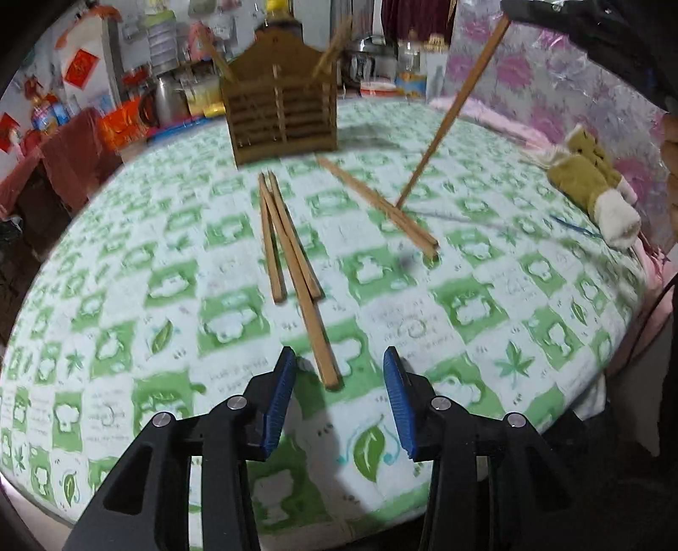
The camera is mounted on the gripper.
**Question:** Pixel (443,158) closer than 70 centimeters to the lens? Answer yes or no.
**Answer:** Yes

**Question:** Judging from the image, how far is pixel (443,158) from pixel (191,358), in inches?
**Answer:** 14.9 inches

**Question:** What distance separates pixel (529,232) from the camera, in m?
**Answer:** 0.210 meters

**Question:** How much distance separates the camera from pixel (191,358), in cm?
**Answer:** 12.3 centimeters

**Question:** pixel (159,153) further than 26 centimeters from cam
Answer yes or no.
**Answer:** Yes

